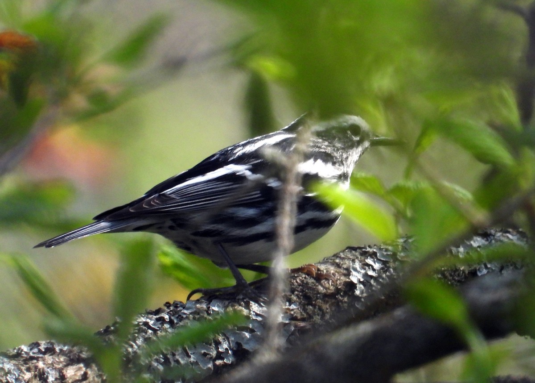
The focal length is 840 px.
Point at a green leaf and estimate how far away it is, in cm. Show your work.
Pixel: (133, 283)
Endpoints: (121, 338), (141, 239)
Size in the image = √((141 - 121)² + (338 - 239)²) = 101 px
Actual size ≈ 2.9 cm
Depth = focal length · actual size / size in the image = 840 · 2.9 / 101 = 24.1 cm
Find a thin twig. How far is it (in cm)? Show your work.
Pixel: (284, 238)
Endpoints: (268, 354), (300, 127)
Size in the image = √((300 - 268)² + (354 - 127)²) = 229 px
Actual size ≈ 7.2 cm
Depth = focal length · actual size / size in the image = 840 · 7.2 / 229 = 26.4 cm
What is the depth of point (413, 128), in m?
0.248
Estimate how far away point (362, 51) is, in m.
0.234
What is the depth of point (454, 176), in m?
0.258
